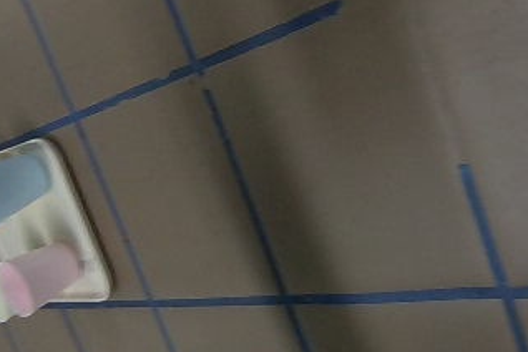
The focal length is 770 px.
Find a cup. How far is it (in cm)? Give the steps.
Pixel: (4, 186)
Endpoints: (2, 160), (14, 213)
Span in the image = sqrt((14 - 2)^2 + (213 - 160)^2) = 54 px
Actual span: about 6.7 cm
Depth = focal length * actual span / span in the image = 770 * 6.7 / 54 = 95.5 cm
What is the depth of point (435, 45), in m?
0.530
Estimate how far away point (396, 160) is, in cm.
59.3
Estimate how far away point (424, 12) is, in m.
0.526
